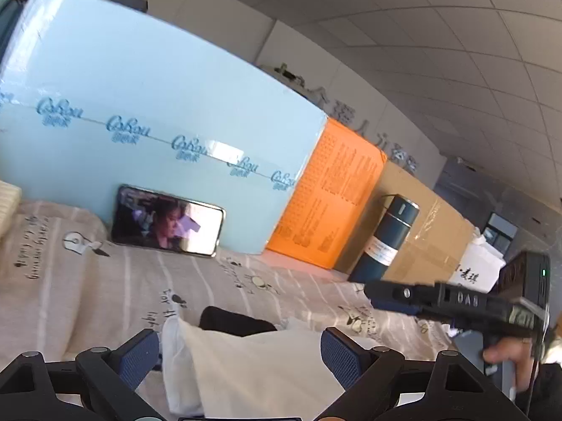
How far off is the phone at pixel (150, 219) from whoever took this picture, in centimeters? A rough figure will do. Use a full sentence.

Relative to the camera, the phone at pixel (150, 219) sits at a depth of 39 cm.

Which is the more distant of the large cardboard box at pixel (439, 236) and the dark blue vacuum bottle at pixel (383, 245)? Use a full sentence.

As for the large cardboard box at pixel (439, 236) and the dark blue vacuum bottle at pixel (383, 245), the farther away is the large cardboard box.

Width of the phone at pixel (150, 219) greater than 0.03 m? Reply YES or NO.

YES

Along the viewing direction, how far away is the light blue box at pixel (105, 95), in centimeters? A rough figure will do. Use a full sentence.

The light blue box at pixel (105, 95) lies at roughly 30 cm from the camera.

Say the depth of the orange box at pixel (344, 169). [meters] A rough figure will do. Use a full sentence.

The estimated depth of the orange box at pixel (344, 169) from the camera is 0.58 m.

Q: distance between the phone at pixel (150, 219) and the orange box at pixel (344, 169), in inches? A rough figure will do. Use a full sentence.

The orange box at pixel (344, 169) lies at a distance from the phone at pixel (150, 219) of about 16 in.

